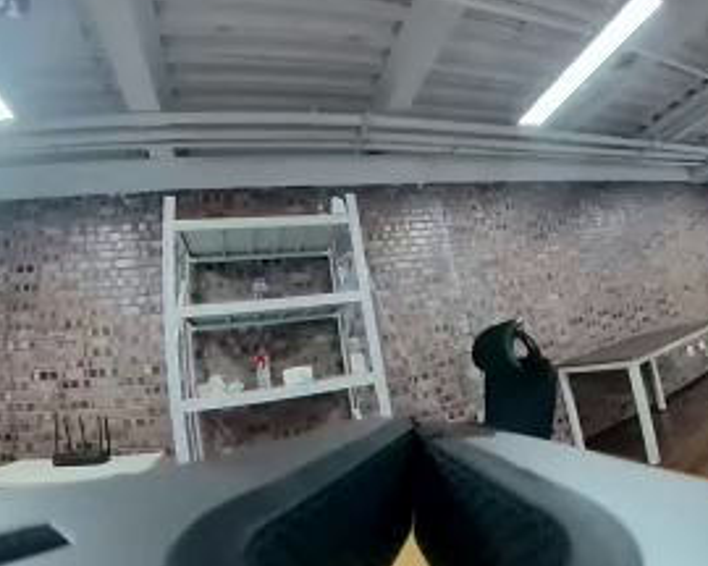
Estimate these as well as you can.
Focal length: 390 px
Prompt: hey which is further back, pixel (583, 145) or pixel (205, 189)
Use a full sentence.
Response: Ranking pixel (583, 145) and pixel (205, 189) by depth, the farther comes out as pixel (583, 145).

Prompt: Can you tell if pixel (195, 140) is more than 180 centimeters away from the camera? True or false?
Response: true

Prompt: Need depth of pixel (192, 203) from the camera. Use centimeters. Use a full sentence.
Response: Pixel (192, 203) sits 252 centimeters from the camera.

